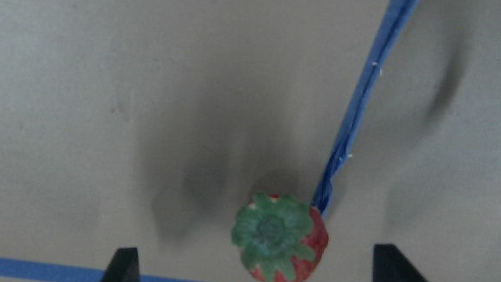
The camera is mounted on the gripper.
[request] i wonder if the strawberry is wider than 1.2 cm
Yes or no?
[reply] Yes
